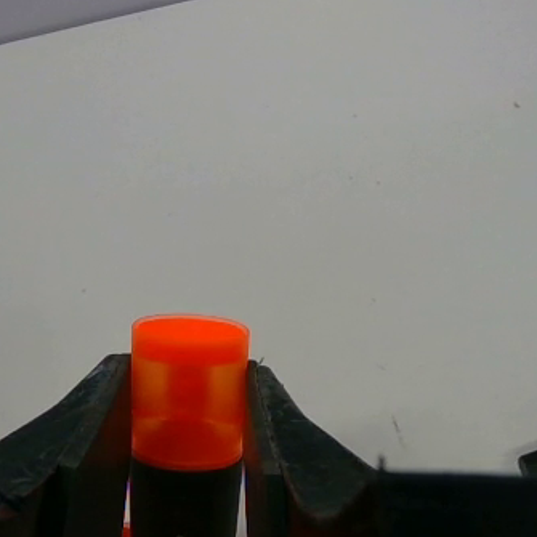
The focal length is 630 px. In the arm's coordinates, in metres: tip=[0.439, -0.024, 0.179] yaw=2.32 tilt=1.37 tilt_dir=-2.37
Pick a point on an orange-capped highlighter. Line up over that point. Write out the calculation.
Orange-capped highlighter: pixel (189, 359)
Where the gripper would land: (187, 379)
Offset right in the image ≈ 0.004 m
Offset up in the image ≈ -0.005 m (measured in the arm's xy plane; from this camera angle, the point appears above the landing spot)
Image right, in the arm's axes = (cos(yaw), sin(yaw)) = (cos(2.32), sin(2.32)) = (-0.681, 0.732)
Image up, in the arm's axes = (-sin(yaw), cos(yaw)) = (-0.732, -0.681)
Move = offset right × image right + offset up × image up = 0.004 × (-0.681, 0.732) + (-0.005) × (-0.732, -0.681) = (0.001, 0.006) m
Goal = tip + move = (0.439, -0.024) + (0.001, 0.006) = (0.440, -0.018) m
Length of the move = √(0.001² + 0.006²) = 0.006 m
Lined up already (within 0.02 m)? 0.006 < 0.02, so yes
